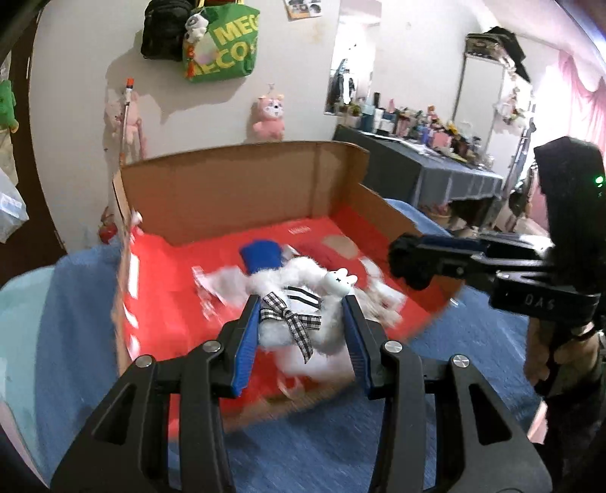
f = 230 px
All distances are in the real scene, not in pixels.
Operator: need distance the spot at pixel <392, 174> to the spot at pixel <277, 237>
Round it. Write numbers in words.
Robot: eighty centimetres
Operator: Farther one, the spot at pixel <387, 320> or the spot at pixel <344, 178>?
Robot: the spot at pixel <344, 178>
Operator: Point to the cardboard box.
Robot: <242, 193>
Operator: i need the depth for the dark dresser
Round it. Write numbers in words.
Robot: ninety-three centimetres
